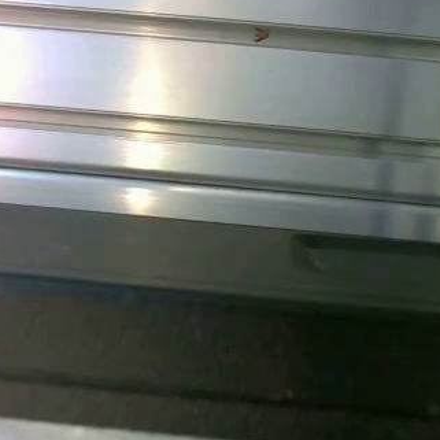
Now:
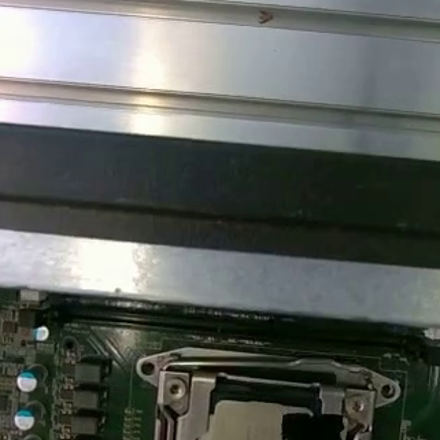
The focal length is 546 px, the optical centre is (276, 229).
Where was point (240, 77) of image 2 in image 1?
[234, 100]
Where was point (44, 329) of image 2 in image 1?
hidden
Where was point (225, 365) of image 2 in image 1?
hidden
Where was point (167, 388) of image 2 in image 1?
out of view
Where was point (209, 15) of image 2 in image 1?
[199, 33]
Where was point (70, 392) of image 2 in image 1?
out of view
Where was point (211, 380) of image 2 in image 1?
hidden
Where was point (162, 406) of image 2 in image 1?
out of view
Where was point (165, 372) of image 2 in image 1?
hidden
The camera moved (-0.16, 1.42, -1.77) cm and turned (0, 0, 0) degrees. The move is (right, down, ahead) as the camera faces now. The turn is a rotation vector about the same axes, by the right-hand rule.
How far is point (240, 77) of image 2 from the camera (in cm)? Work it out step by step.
Same point in image 1: (234, 100)
Lens distortion: small
Without the rotation = (234, 100) rotated by (0, 0, 0) degrees = (234, 100)
Parallax in y = 100 − 77 = 23 px
Pixels from centre = 100 − 229 = -129 px
Depth = (focal length × move down − pixels from centre × move ahead) / parallax = (546 × 1.42 − (-129) × (-1.77)) / 23 = (775.32 − 228.33) / 23 = 546.99 / 23 = 23.8 cm
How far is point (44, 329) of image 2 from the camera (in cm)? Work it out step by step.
Same point in image 1: hidden, so can't triangulate
Depth ≈ 20.6 cm
